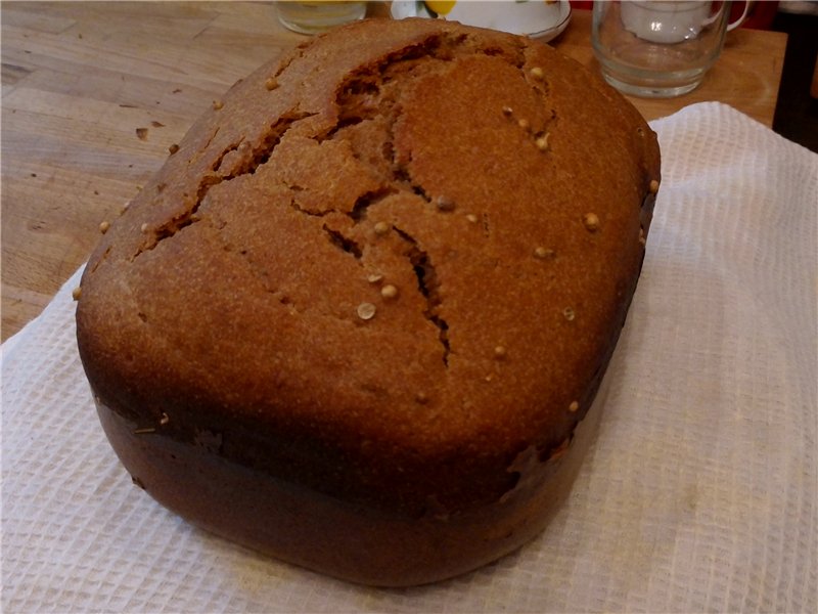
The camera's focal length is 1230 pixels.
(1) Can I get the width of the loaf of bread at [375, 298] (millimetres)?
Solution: 163mm.
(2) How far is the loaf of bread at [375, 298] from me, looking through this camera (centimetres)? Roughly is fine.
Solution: 37cm.
